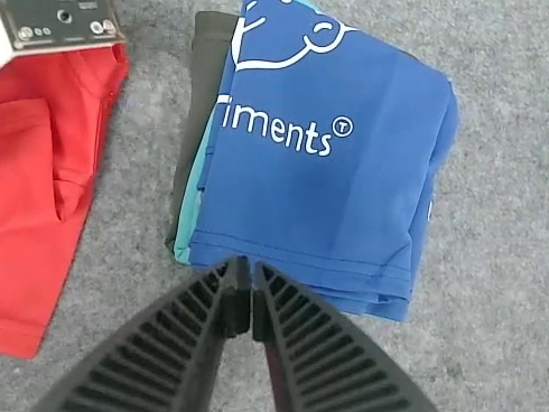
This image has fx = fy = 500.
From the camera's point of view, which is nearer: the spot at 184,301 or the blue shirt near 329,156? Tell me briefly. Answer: The spot at 184,301 is closest.
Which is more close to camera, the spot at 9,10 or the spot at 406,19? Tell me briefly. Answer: The spot at 9,10 is in front.
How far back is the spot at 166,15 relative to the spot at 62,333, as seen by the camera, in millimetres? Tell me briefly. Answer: I'd say 46 mm.
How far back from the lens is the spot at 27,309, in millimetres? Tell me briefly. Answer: Roughly 276 mm.
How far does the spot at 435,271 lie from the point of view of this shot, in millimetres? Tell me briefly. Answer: 374 mm or so.
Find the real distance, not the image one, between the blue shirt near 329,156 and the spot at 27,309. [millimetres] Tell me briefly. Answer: Close to 184 mm.
